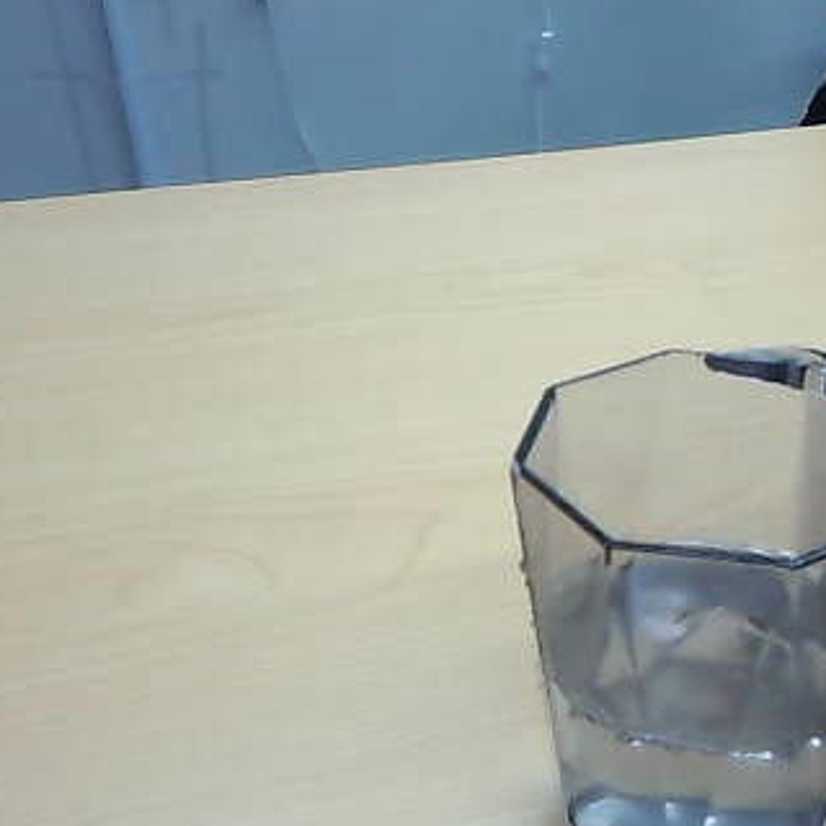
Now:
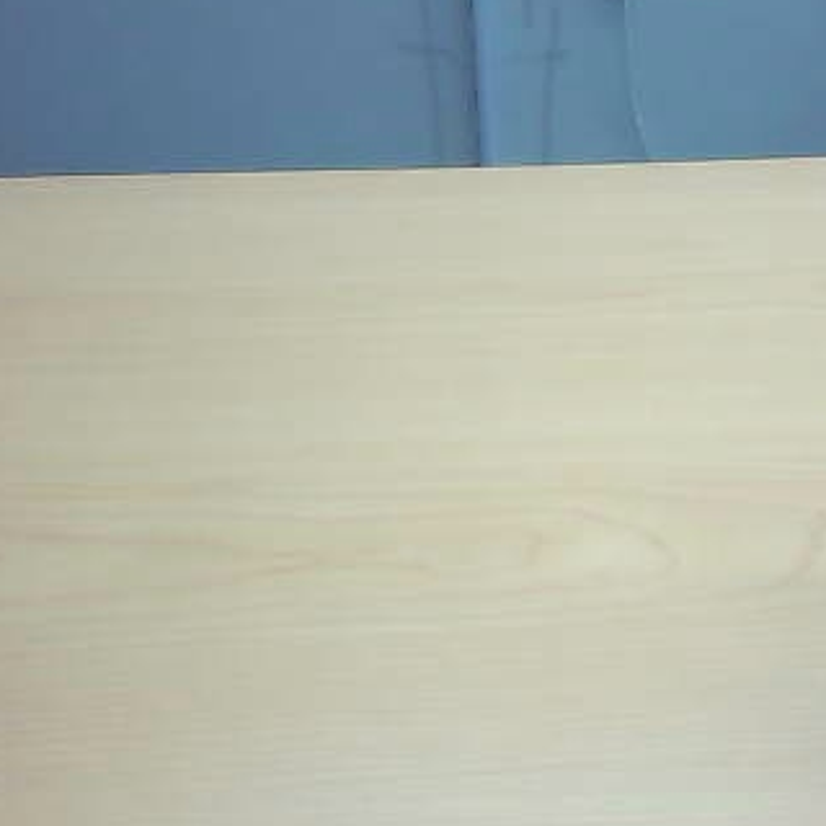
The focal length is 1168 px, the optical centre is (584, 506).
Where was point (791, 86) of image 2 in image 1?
[453, 92]
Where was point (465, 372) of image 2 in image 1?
[62, 412]
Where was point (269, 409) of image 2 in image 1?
out of view
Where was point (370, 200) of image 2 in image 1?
out of view
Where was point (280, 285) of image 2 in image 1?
out of view
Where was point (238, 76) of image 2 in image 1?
out of view
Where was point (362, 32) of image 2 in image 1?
out of view
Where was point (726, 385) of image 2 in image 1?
[340, 397]
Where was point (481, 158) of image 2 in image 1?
[141, 183]
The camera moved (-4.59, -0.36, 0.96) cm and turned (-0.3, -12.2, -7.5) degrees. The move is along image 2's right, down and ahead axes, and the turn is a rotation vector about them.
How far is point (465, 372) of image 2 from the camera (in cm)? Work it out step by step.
Same point in image 1: (62, 412)
Lens distortion: small
Corrected for the turn = (62, 412) rotated by (0.3, 12.2, 7.5) degrees = (353, 365)
Parallax in x = 353 - 465 = -112 px
Pixels from centre = 353 - 584 = -231 px
Depth = (focal length * move right - pixels from centre * move ahead) / parallax = (1168 * (-4.59) - (-231) * 0.96) / (-112) = (-5361.12 - (-221.76)) / (-112) = -5139.36 / (-112) = 45.9 cm
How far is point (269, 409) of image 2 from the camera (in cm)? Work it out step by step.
Same point in image 1: out of view, so can't triangulate
Estimated depth ~ 44.6 cm
